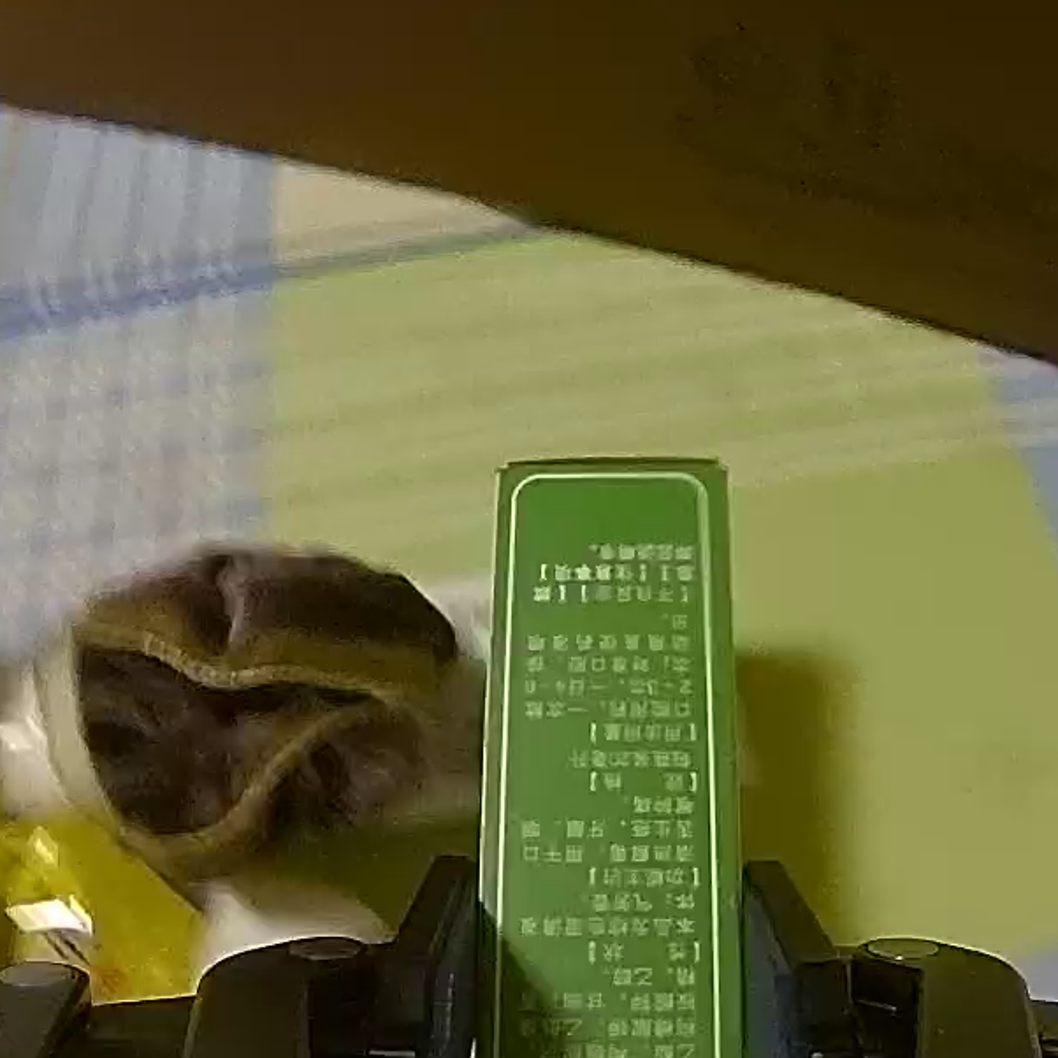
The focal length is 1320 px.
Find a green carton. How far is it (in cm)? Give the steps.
Pixel: (615, 858)
Opposite edges: (482, 858), (737, 858)
Apparent size = 737 - 482 = 255 px
Physical size ≈ 2.4 cm
Depth = focal length · physical size / apparent size = 1320 · 2.4 / 255 = 12.4 cm
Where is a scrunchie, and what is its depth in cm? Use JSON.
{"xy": [260, 717], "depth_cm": 16.9}
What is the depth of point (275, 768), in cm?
16.7
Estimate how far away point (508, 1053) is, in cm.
11.6
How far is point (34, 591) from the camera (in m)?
0.248
